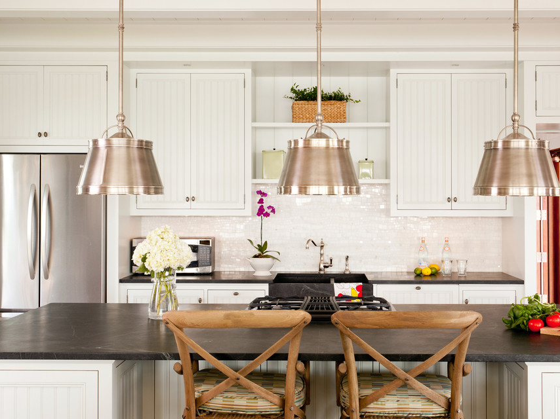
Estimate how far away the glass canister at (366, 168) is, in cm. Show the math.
Edge pixels: (366, 158), (366, 179)
Physical size ≈ 17.0 cm
Apparent size = 179 − 158 = 21 px
Focal length ≈ 540 px
Depth = focal length × physical size / apparent size = 540 × 17.0 / 21 = 437.1 cm
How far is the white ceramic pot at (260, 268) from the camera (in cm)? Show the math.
Edge pixels: (248, 260), (276, 260)
Physical size ≈ 22.5 cm
Apparent size = 276 − 248 = 28 px
Depth = focal length × physical size / apparent size = 540 × 22.5 / 28 = 433.9 cm
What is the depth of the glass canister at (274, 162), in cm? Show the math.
Edge pixels: (273, 149), (273, 179)
Physical size ≈ 24.4 cm
Apparent size = 179 − 149 = 30 px
Depth = focal length × physical size / apparent size = 540 × 24.4 / 30 = 439.2 cm
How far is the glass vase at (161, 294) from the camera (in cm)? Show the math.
Edge pixels: (161, 272), (161, 319)
Physical size ≈ 22.3 cm
Apparent size = 319 − 272 = 47 px
Depth = focal length × physical size / apparent size = 540 × 22.3 / 47 = 256.2 cm
